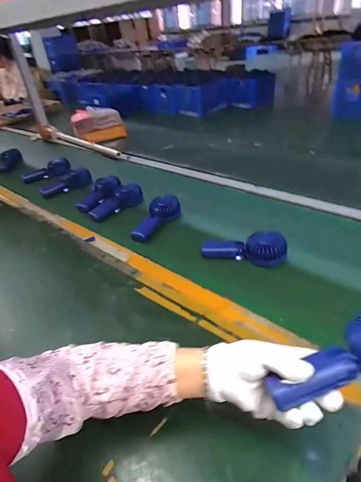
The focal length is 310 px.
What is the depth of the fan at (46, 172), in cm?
112.3
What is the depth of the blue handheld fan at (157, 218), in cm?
82.2
